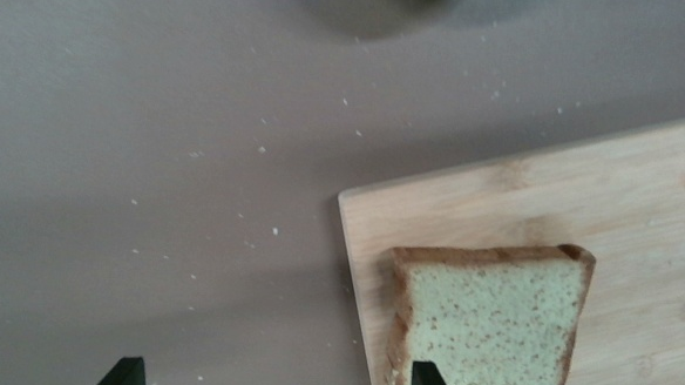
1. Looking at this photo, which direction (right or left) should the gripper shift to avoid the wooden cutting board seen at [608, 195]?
left
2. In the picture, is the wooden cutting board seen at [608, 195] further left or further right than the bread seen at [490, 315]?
right
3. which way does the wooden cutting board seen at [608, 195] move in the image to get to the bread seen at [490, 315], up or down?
down
